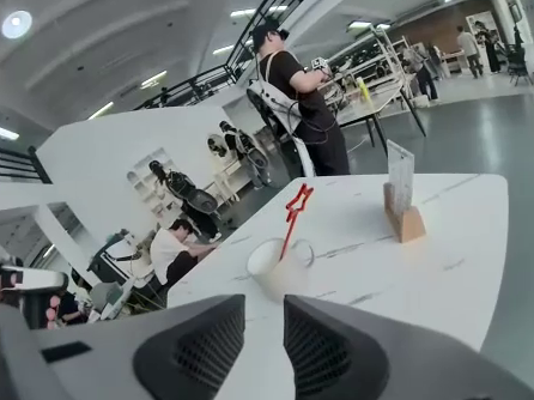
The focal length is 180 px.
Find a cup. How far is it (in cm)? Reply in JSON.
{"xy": [284, 277], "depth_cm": 27.6}
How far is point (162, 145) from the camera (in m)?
3.28
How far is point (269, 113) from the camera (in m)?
1.18
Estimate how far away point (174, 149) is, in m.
3.41
